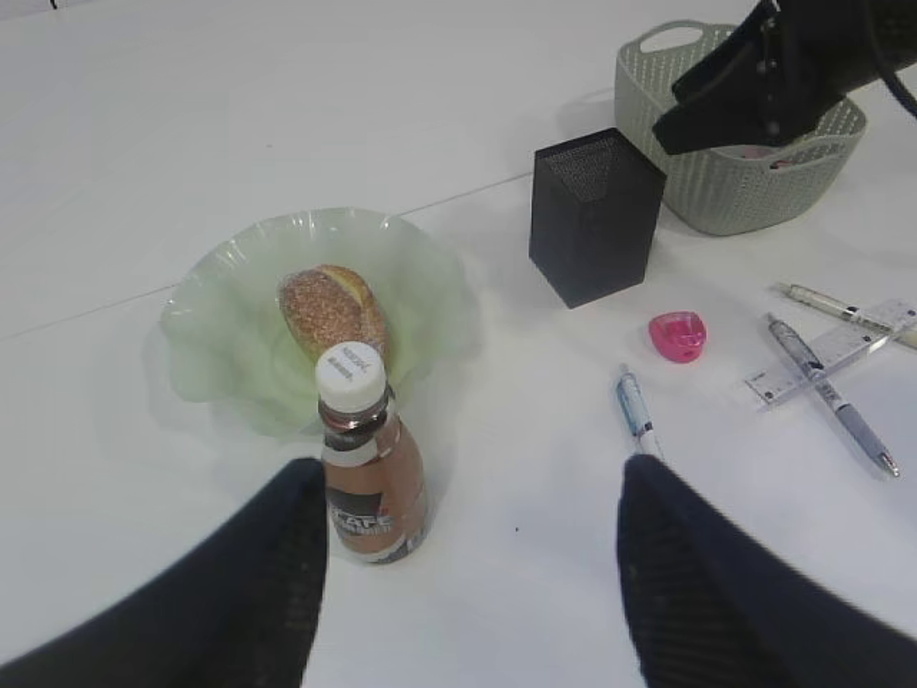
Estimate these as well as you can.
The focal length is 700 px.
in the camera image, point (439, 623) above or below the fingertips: below
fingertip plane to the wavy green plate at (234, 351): 39 cm
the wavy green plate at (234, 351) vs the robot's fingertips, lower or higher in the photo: higher
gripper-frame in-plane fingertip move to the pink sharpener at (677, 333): right 16 cm and down 13 cm
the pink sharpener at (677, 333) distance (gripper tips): 44 cm
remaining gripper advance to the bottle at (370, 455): 21 cm
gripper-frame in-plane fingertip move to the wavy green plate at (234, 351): left 17 cm and down 14 cm
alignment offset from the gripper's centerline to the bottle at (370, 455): left 5 cm and down 12 cm
